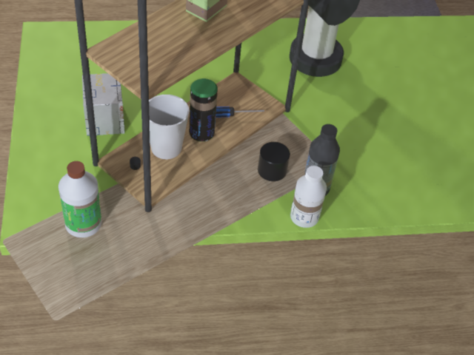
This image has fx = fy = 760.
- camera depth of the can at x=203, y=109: 5 feet
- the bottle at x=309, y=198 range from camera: 5 feet
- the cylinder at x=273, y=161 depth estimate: 5 feet
